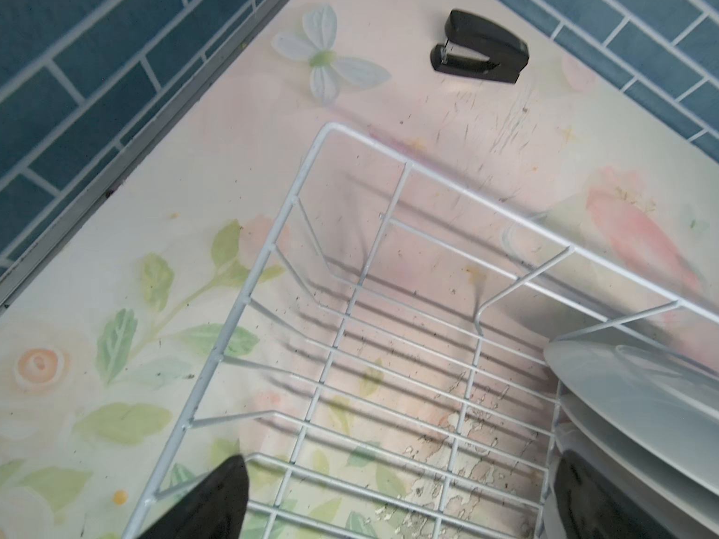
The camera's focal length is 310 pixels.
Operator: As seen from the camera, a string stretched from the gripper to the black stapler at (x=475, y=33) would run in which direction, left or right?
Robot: Right
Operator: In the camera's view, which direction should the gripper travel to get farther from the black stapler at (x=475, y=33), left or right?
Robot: Left
